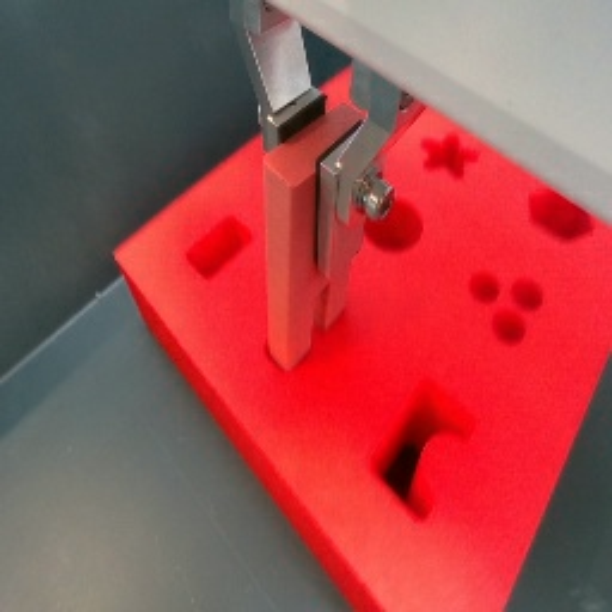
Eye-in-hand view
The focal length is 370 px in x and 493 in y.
A string stretched from point x=127, y=130 to point x=41, y=163 would measure 6 centimetres.
Of the two, point x=180, y=350 and point x=111, y=37, the one nearest the camera is point x=180, y=350.
Measured point to point, point x=572, y=278 and point x=433, y=27 are 17 centimetres apart.
The real-world distance between point x=111, y=37 and point x=163, y=500 is approximately 22 centimetres.
In the depth comparison of point x=163, y=500 and point x=127, y=130, the closer one is point x=163, y=500.
